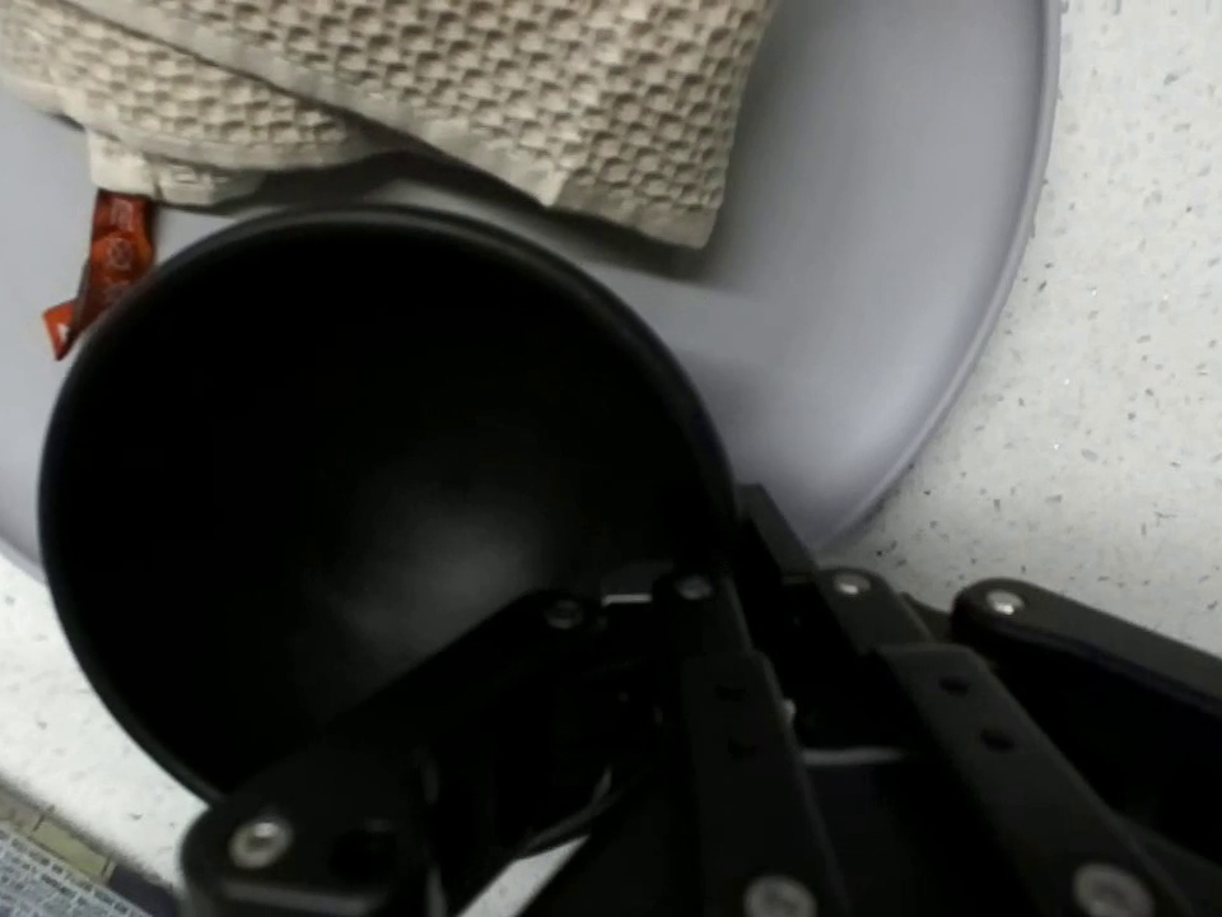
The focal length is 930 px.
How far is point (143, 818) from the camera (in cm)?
24.7
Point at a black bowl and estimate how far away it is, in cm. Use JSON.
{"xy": [336, 460], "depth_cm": 18.8}
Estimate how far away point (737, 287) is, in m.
0.22
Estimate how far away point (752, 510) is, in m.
0.16
